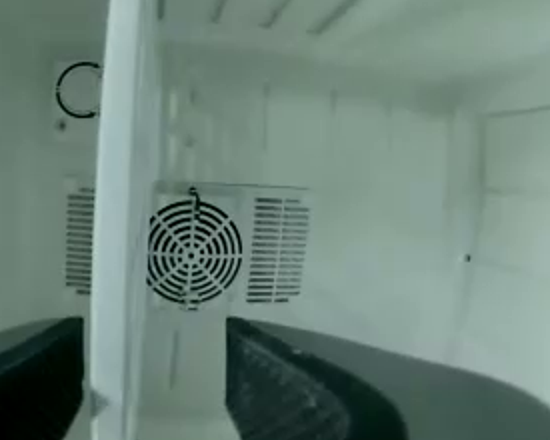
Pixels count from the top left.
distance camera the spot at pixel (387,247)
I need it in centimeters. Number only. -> 29.7
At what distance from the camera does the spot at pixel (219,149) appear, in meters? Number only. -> 0.232
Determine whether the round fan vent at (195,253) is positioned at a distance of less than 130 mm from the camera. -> no
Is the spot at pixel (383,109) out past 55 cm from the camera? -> no
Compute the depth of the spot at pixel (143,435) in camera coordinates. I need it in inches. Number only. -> 9.1
